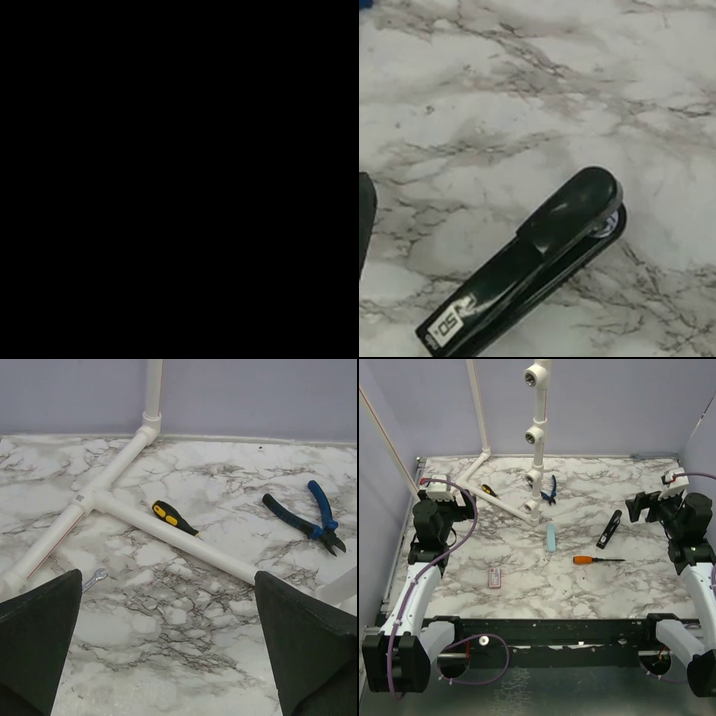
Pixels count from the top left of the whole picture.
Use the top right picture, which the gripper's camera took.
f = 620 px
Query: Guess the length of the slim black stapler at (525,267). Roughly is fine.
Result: About 6 inches
